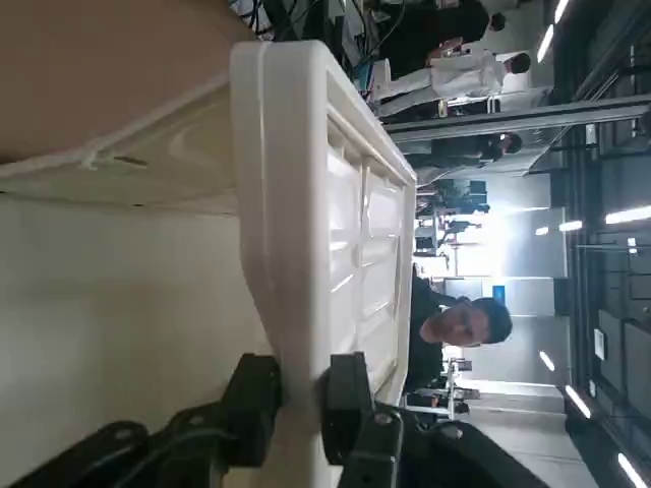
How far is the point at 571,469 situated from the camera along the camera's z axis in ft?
18.791

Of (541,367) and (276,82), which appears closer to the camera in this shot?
(276,82)

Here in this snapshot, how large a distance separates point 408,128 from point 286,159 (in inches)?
40.96

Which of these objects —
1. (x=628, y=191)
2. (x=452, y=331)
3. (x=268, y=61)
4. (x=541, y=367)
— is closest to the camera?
(x=268, y=61)

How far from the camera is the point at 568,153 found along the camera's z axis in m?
5.787

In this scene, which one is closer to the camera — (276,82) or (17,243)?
(276,82)

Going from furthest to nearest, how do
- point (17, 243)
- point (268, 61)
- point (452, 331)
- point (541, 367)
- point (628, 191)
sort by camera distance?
point (541, 367)
point (628, 191)
point (452, 331)
point (17, 243)
point (268, 61)

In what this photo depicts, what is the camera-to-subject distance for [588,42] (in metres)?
5.118

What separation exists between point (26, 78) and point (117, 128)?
76 millimetres

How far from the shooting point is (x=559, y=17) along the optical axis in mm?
5249

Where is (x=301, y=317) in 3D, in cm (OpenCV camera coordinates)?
(-0.8, 2.1, 12.0)

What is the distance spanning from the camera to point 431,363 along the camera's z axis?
160.1 cm

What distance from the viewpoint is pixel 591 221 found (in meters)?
5.627

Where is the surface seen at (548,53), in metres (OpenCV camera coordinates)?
(3.193, -2.831, 5.655)

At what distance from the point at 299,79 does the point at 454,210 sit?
6666 millimetres

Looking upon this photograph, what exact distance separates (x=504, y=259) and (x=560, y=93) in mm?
2520

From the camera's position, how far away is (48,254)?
0.272m

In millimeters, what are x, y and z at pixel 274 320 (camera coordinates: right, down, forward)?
(-17, 22, 122)

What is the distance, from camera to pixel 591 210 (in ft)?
18.368

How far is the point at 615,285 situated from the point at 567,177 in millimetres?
1696

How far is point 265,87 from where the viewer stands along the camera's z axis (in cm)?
10.7

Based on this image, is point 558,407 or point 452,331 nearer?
point 452,331

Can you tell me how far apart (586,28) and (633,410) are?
5012 millimetres
